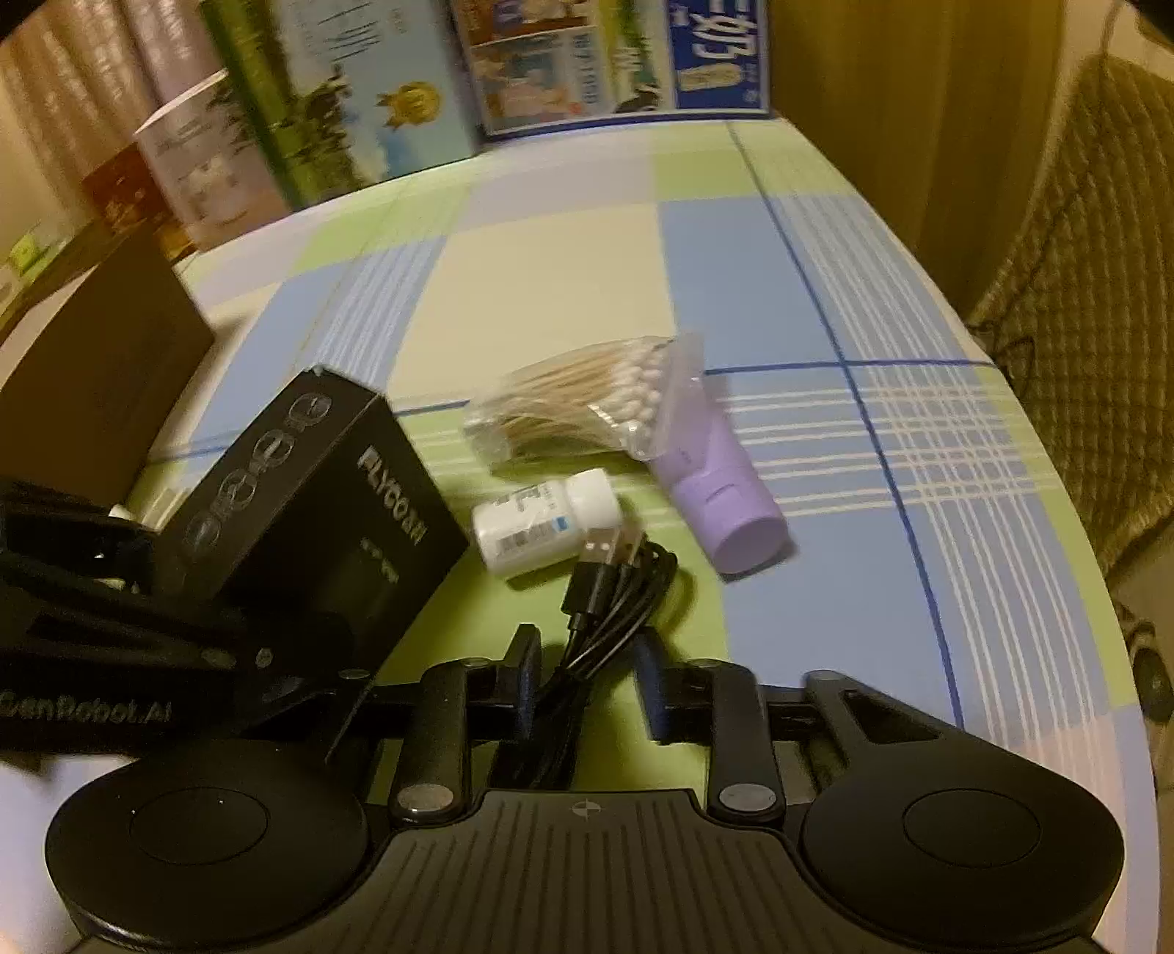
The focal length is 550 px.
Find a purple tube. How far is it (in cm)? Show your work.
Pixel: (711, 478)
Endpoints: (676, 423), (763, 564)
Apparent size = √((763 - 676)² + (564 - 423)²) = 166 px
True size ≈ 5.6 cm
Distance = focal length · true size / apparent size = 550 · 5.6 / 166 = 18.6 cm
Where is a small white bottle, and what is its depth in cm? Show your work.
Pixel: (532, 528)
Endpoints: (478, 546), (616, 499)
Apparent size = √((616 - 478)² + (546 - 499)²) = 146 px
True size ≈ 4.8 cm
Distance = focal length · true size / apparent size = 550 · 4.8 / 146 = 18.1 cm
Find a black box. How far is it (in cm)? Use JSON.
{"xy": [320, 511], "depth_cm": 14.7}
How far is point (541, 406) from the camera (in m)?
0.205
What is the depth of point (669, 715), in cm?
9.5
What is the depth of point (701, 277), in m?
0.275
